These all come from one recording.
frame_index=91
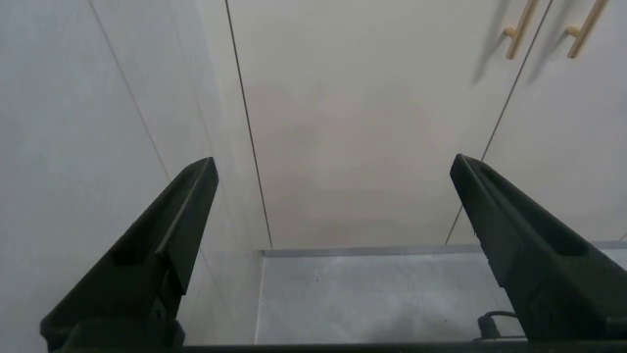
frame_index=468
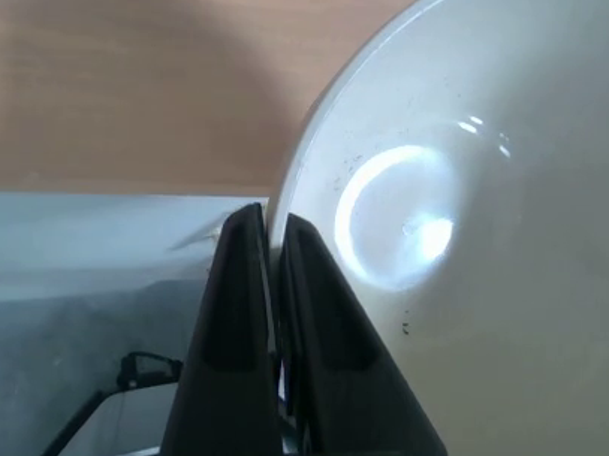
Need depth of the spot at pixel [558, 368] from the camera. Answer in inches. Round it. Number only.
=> 8
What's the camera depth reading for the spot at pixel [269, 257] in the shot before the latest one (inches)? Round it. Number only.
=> 33
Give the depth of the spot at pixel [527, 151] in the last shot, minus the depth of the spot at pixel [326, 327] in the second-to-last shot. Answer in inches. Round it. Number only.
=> -20
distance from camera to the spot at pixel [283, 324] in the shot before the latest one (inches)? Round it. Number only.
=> 28
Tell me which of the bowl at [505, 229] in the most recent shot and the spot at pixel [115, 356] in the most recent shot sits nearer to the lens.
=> bowl at [505, 229] in the most recent shot
